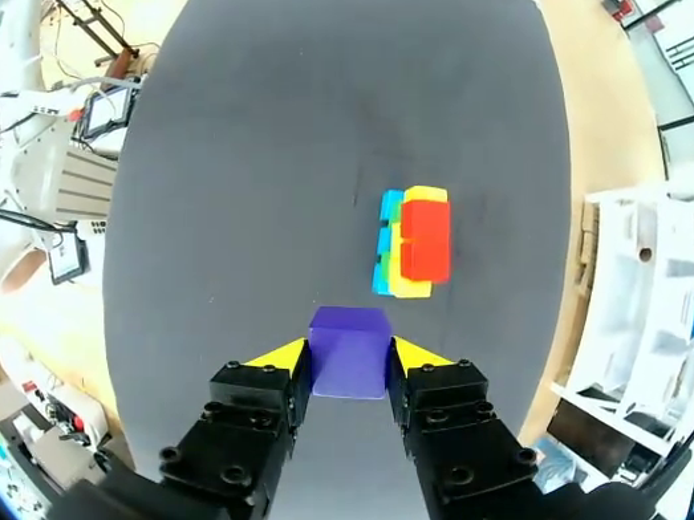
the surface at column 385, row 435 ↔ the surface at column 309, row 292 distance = 229 millimeters
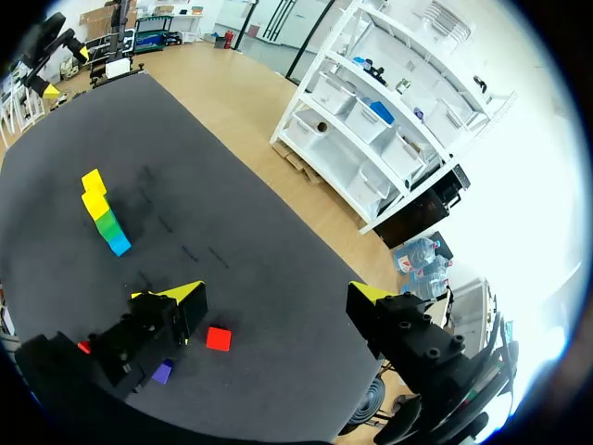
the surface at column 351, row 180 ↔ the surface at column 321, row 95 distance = 743 millimeters
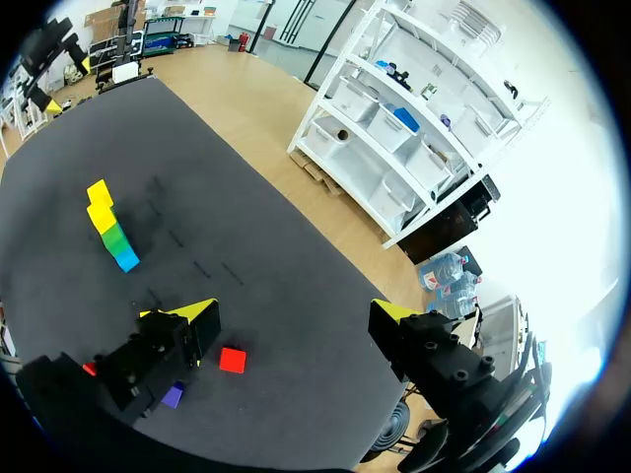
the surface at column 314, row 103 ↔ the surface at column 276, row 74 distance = 2043 millimeters
